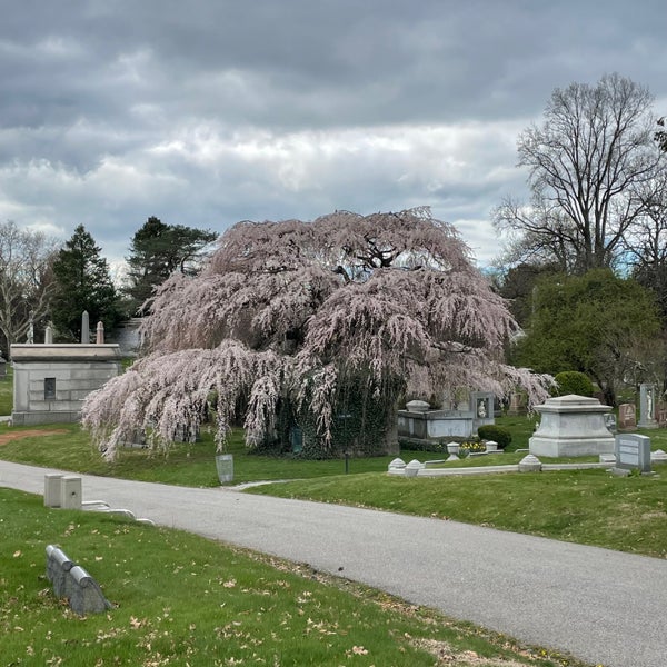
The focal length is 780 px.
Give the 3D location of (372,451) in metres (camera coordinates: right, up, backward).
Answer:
(1.41, -4.23, -27.80)

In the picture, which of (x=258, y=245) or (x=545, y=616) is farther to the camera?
(x=258, y=245)

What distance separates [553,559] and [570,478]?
256 inches

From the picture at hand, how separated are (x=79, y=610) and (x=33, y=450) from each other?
2473 centimetres

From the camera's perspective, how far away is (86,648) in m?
6.11

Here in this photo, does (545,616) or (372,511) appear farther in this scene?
(372,511)

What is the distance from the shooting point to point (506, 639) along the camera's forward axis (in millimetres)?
7340

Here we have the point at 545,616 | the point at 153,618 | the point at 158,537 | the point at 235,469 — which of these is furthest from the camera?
the point at 235,469

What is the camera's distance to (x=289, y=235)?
2903 centimetres

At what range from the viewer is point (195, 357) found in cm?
2656

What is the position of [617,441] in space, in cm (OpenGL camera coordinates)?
(645, -246, -1766)

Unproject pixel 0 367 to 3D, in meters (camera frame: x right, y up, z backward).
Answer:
(-29.29, -2.98, -68.44)

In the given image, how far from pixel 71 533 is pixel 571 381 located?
31145 millimetres

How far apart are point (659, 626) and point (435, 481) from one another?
10.1 meters

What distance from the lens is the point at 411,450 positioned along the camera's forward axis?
96.4 ft

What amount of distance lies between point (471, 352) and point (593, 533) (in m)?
16.7

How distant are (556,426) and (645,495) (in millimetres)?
8961

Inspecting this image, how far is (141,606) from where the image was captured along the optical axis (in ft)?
24.0

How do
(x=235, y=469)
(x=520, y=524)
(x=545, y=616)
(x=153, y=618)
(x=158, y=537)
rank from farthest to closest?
1. (x=235, y=469)
2. (x=520, y=524)
3. (x=158, y=537)
4. (x=545, y=616)
5. (x=153, y=618)

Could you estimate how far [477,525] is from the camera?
45.4 feet

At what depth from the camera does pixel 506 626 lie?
777 cm

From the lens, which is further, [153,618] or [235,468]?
[235,468]

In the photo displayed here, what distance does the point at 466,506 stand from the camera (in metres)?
15.0
